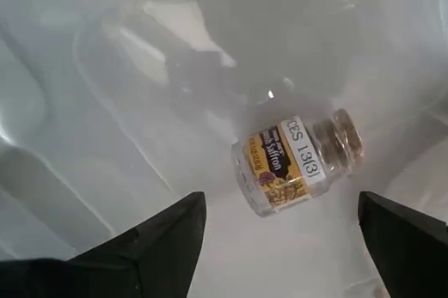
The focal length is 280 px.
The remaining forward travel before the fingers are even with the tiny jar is 1.7 centimetres.
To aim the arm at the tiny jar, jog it 0.4 centimetres to the right and 1.2 centimetres up.
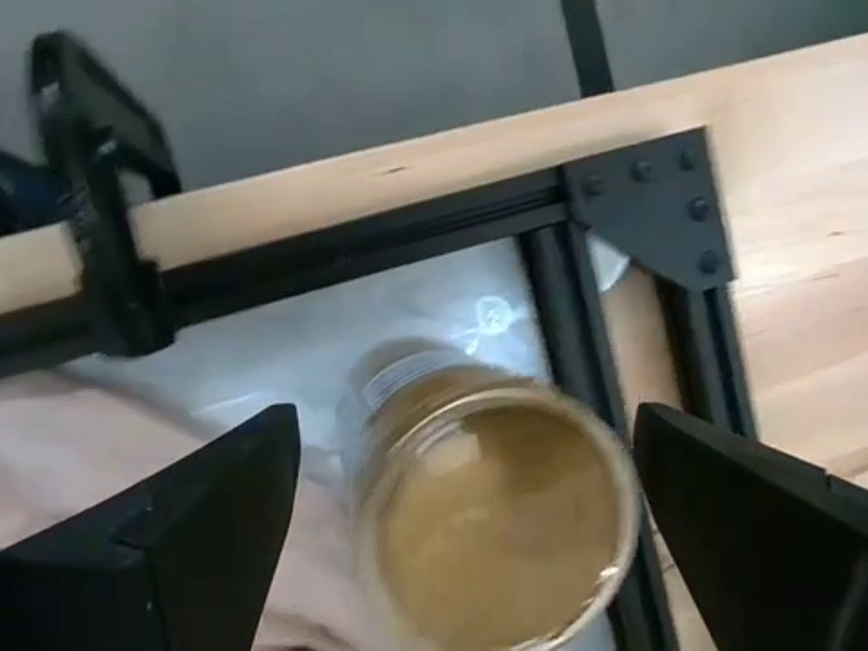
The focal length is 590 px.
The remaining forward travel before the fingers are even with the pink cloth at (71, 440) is 6.6 centimetres.
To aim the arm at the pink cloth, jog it 12.2 centimetres to the left and 4.4 centimetres down.
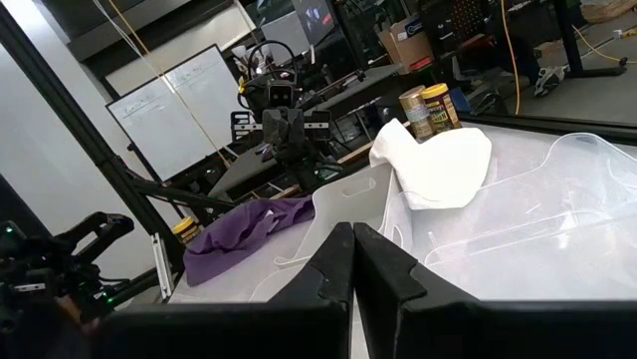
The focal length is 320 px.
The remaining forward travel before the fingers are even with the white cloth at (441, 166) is 35.1 centimetres.
